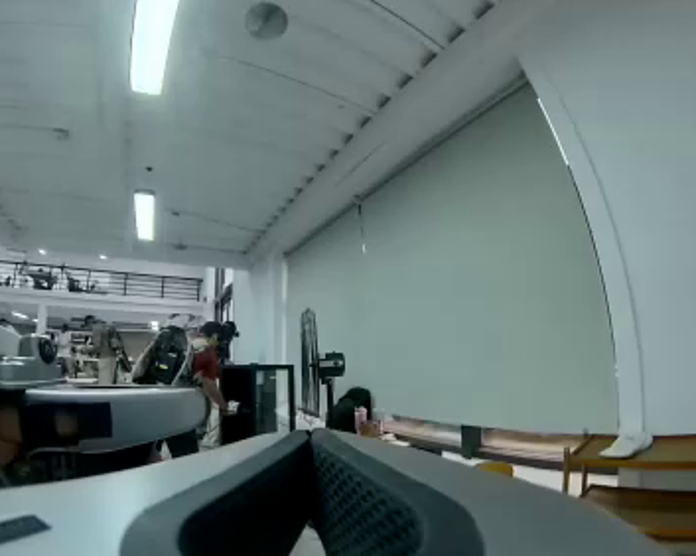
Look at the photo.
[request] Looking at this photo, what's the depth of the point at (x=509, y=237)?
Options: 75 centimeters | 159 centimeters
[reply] 159 centimeters
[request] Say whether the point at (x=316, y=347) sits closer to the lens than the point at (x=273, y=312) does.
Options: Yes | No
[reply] Yes
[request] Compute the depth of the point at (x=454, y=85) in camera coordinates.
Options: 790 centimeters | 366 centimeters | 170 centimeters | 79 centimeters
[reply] 170 centimeters
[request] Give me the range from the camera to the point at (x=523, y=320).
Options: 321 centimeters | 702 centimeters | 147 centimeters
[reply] 147 centimeters
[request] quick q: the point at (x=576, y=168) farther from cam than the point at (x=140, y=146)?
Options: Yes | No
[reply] No
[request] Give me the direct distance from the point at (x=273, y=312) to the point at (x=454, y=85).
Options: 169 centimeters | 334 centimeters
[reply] 334 centimeters
